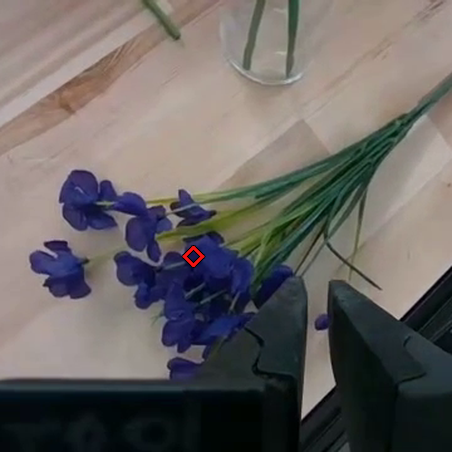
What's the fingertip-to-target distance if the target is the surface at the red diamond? Roughly 8.1 cm.
